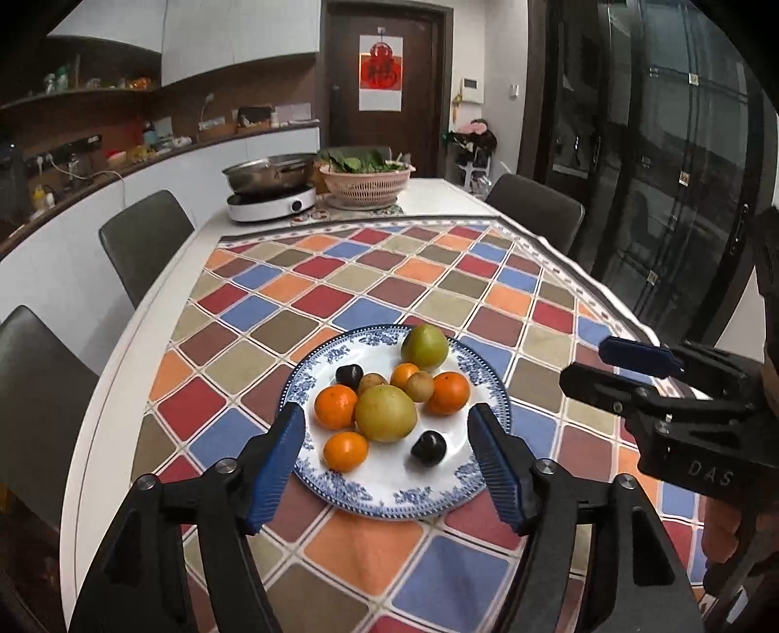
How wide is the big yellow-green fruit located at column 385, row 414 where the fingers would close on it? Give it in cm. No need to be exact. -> about 5 centimeters
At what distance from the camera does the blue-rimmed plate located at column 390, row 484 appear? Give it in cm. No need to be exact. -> about 21 centimeters
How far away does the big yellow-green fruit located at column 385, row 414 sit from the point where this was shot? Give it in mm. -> about 228 millimeters
